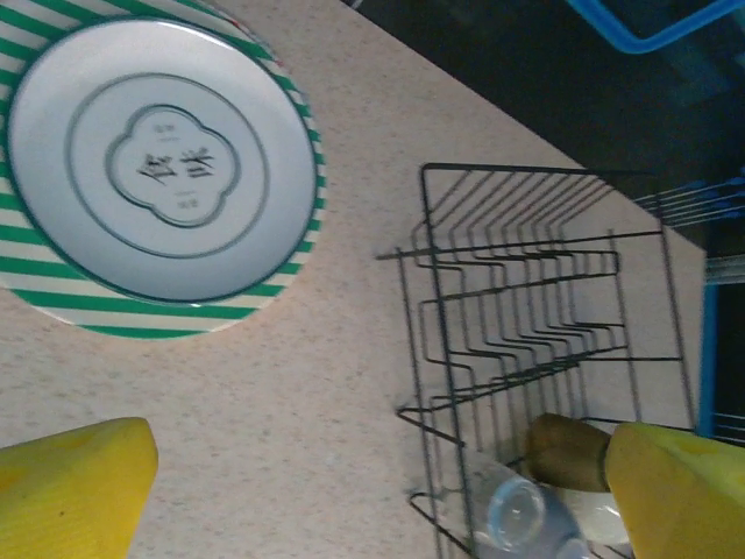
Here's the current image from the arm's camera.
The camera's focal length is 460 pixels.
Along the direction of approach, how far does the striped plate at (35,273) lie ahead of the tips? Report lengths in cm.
17.6

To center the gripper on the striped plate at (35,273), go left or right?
left

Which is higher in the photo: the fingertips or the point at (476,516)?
the fingertips

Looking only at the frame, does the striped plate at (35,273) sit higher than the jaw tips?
yes

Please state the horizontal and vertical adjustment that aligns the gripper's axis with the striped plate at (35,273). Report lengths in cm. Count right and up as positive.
(-21.2, -4.9)

